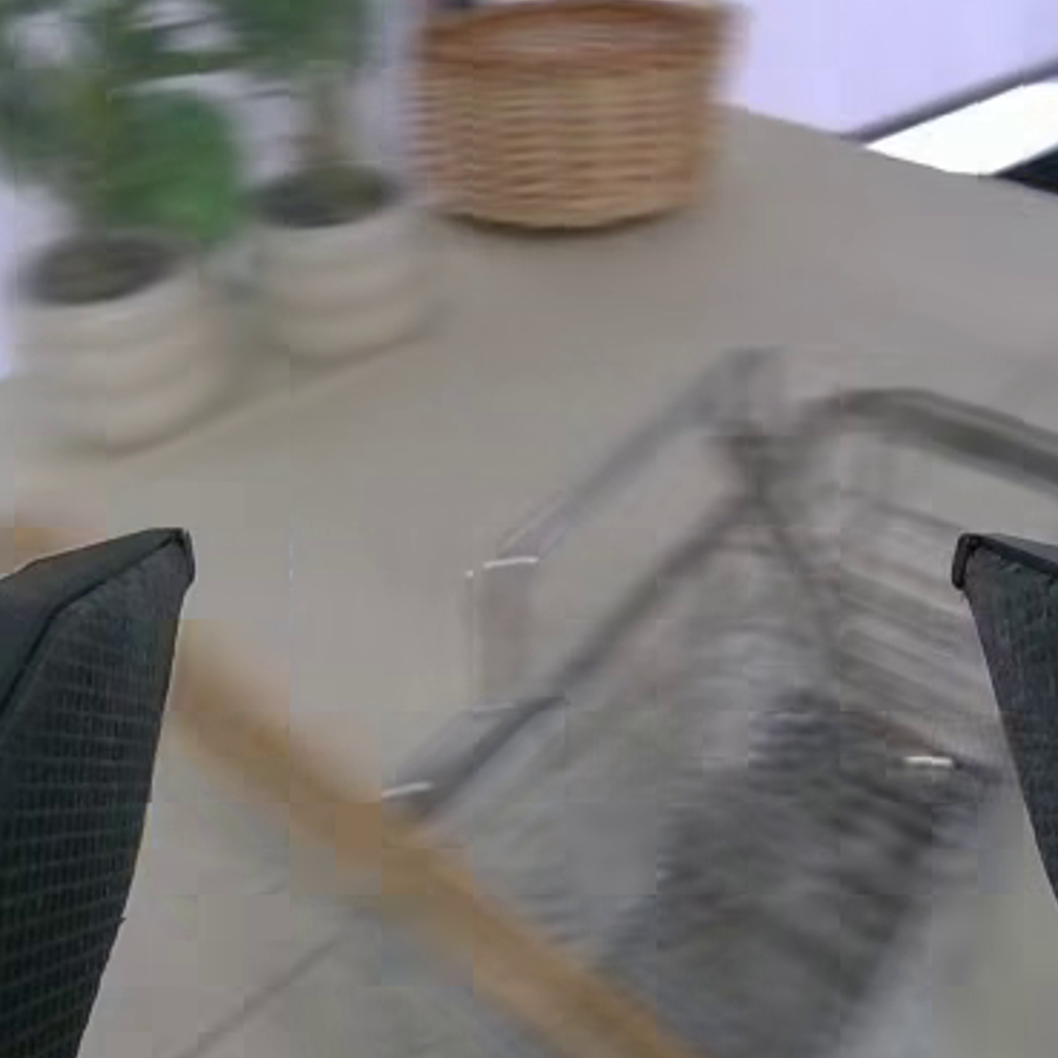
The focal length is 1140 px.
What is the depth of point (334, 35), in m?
0.533
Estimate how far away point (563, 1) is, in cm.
79.5
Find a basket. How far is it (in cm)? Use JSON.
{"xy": [577, 153], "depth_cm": 67.8}
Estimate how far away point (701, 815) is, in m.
0.342
